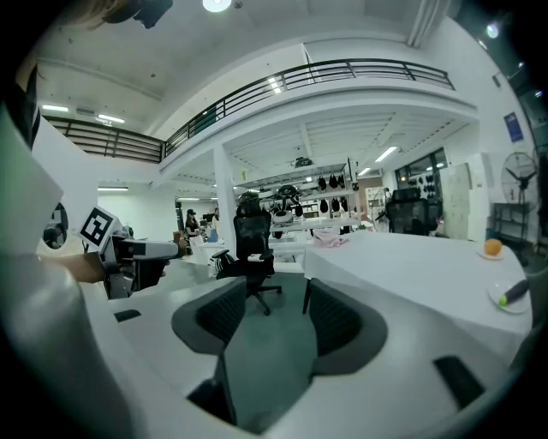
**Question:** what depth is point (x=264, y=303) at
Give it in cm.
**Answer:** 112 cm

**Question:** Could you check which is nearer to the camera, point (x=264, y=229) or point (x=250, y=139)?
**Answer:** point (x=264, y=229)

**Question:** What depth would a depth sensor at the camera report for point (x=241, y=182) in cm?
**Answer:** 203 cm

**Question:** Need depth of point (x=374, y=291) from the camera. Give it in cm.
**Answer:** 34 cm

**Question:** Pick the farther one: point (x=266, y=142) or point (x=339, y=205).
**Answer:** point (x=266, y=142)

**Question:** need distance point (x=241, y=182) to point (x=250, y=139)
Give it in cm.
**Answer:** 78 cm

